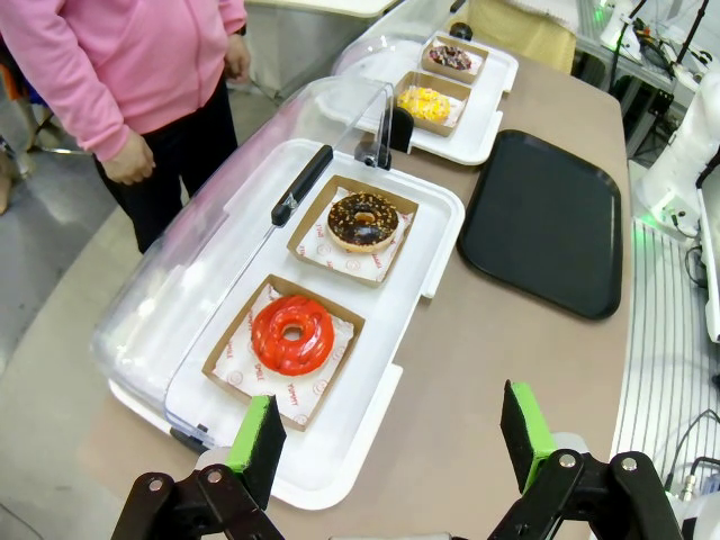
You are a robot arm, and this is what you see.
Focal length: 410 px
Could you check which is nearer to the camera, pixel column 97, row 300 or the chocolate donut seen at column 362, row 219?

The chocolate donut seen at column 362, row 219

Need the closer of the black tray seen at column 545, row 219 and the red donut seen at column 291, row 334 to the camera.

The red donut

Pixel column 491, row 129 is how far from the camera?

Approx. 669 millimeters

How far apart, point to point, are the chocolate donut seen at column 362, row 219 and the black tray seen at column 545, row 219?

Approx. 298 millimeters

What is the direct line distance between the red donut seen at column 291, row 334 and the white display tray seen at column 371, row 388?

Approx. 107 millimeters

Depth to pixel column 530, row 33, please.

Approx. 1422 millimeters

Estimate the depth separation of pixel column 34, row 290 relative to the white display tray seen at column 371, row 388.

Approx. 996 millimeters

